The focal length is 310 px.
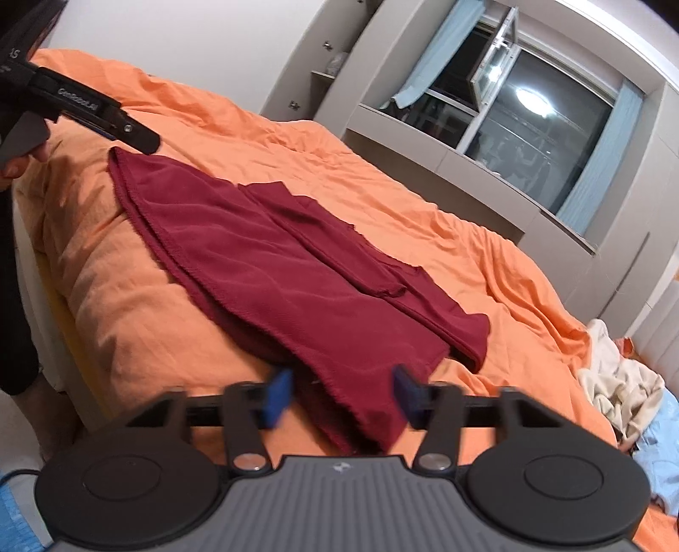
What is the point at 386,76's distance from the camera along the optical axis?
183.6 centimetres

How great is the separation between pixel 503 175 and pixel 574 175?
68.6cm

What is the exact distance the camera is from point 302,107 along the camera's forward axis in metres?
2.145

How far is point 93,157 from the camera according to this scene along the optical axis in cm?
23.4

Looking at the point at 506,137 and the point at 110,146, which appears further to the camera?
the point at 506,137

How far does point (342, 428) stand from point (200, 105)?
101.3 centimetres

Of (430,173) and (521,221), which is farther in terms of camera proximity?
(430,173)

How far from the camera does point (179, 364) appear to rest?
0.136 meters

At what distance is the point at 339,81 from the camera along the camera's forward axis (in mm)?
1846

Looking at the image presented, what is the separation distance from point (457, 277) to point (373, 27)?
2028 mm

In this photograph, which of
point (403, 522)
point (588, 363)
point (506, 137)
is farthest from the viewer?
point (506, 137)

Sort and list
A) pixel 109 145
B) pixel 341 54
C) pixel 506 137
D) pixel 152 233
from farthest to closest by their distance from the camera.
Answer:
pixel 506 137 → pixel 341 54 → pixel 109 145 → pixel 152 233

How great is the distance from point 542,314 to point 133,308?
95.1 centimetres

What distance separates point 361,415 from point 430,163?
1926 millimetres

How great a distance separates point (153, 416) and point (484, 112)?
109.50 inches

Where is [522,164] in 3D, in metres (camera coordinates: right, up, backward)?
(1.541, 1.115, -2.220)

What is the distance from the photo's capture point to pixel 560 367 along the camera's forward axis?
0.517 metres

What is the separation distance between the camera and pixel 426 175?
6.339 feet

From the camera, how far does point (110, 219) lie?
0.692ft

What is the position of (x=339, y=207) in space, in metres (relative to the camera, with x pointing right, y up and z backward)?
(-0.010, 0.235, -0.823)

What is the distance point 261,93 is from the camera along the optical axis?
1.773 m

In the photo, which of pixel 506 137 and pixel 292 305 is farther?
pixel 506 137

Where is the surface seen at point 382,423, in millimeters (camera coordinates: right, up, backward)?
(19, -63, -144)
